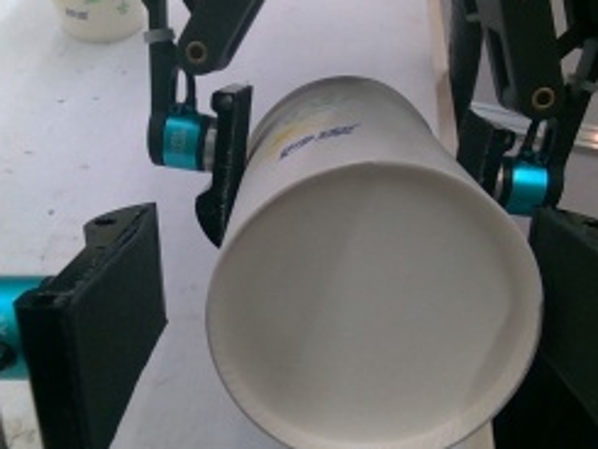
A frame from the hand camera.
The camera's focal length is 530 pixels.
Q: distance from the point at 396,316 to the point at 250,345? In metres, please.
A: 0.022 metres
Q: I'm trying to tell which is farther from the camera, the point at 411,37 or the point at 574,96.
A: the point at 411,37
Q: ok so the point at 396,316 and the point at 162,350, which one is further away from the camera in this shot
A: the point at 162,350
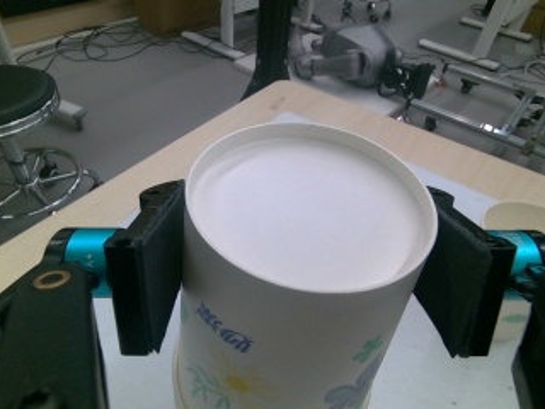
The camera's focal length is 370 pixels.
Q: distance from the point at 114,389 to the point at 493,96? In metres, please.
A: 2.269 metres
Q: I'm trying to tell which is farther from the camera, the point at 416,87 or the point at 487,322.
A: the point at 416,87
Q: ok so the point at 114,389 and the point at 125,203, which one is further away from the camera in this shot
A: the point at 125,203
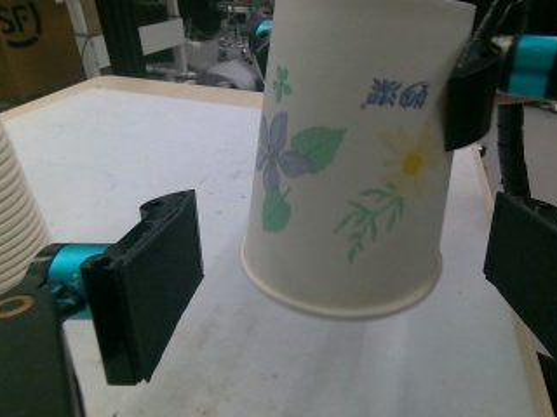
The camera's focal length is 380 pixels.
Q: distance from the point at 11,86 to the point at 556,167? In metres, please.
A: 2.781 metres
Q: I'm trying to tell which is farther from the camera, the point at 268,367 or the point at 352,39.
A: the point at 268,367
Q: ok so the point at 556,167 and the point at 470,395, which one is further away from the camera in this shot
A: the point at 556,167
